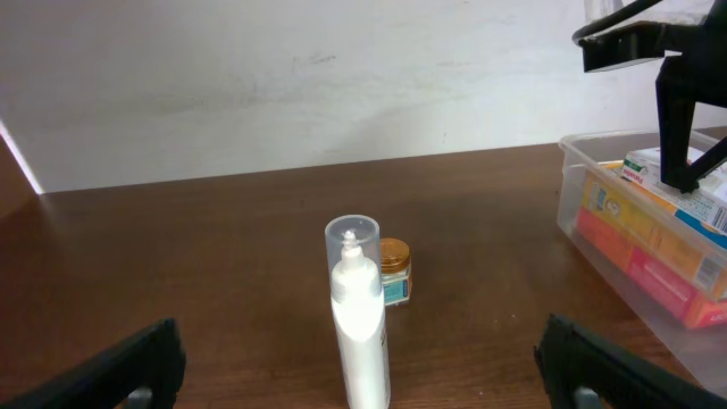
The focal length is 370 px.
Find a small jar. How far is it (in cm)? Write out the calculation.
Location: (394, 249)
Edges: (394, 239), (397, 304)
Size in pixels = √((397 - 394)² + (304 - 239)²) = 65 px
Real size ≈ 5.9 cm
Distance = focal length × real size / size in pixels = 370 × 5.9 / 65 = 33.6 cm
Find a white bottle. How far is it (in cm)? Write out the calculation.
Location: (357, 293)
Edges: (335, 322), (384, 318)
Size in pixels = √((384 - 335)² + (322 - 318)²) = 49 px
Real size ≈ 2.7 cm
Distance = focal length × real size / size in pixels = 370 × 2.7 / 49 = 20.4 cm
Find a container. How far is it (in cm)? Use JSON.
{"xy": [619, 251], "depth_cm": 31.9}
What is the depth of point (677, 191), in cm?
29.4
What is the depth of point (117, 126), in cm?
58.8
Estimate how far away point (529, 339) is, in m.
0.291
